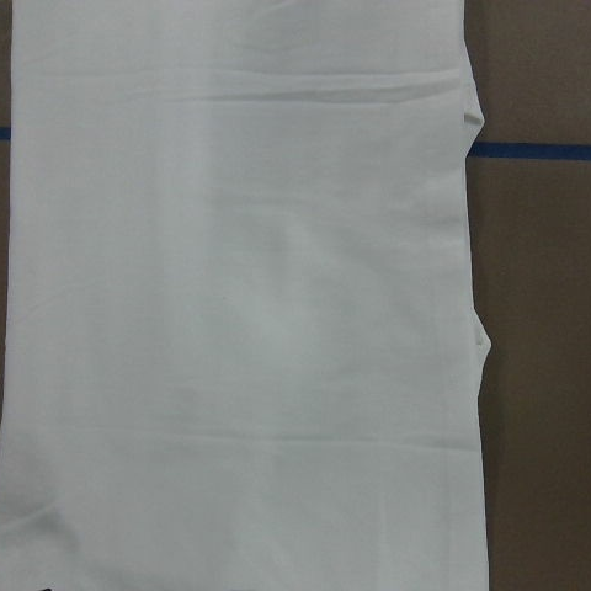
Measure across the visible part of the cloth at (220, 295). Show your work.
Physical size: about 33.5 cm
Edges: (9, 295), (472, 295)
Size in pixels = 472 - 9 = 463 px
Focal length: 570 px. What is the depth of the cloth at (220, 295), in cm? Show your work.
Depth = focal length * physical size / size in pixels = 570 * 33.5 / 463 = 41.2 cm
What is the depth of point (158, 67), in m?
0.406
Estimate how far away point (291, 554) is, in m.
0.374
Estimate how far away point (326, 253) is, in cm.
37.9
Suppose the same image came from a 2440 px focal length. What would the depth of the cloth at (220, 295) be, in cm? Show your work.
Depth = focal length * physical size / size in pixels = 2440 * 33.5 / 463 = 176.5 cm
